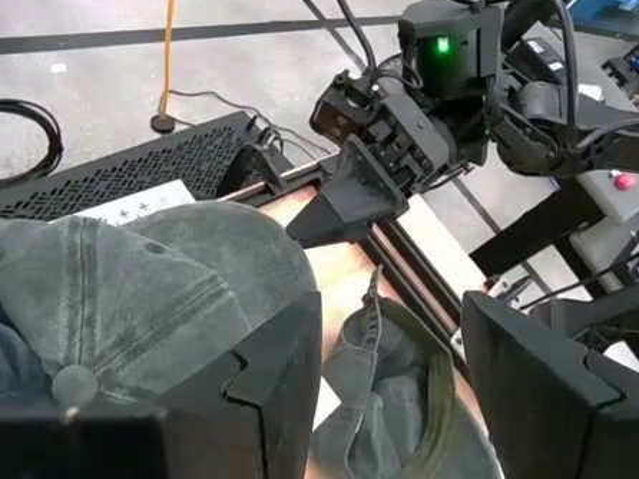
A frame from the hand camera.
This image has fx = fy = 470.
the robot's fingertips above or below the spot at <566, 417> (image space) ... Above.
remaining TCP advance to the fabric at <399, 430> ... 294mm.
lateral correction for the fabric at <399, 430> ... Right.
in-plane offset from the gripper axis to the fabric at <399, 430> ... 44mm to the right; 319mm down.
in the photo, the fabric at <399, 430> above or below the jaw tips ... Below.
